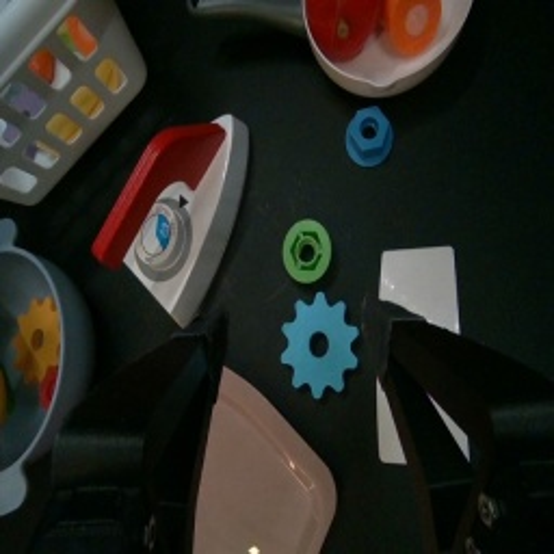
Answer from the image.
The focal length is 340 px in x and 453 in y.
**Question:** Say the depth of pixel <288, 529>.
A: 21.0 cm B: 38.7 cm
**Answer:** A

**Question:** How much is the distance from pixel <249, 444> to pixel <258, 360>?
A: 4.2 cm B: 2.7 cm C: 6.3 cm D: 9.6 cm
**Answer:** A

**Question:** Tell me how far into the scene pixel <35, 44> sits, measured from the camera.
A: 32.3 cm B: 19.9 cm C: 52.6 cm
**Answer:** B

**Question:** how far pixel <213, 206> from pixel <472, 81>
A: 18.8 cm B: 53.7 cm C: 31.8 cm
**Answer:** A

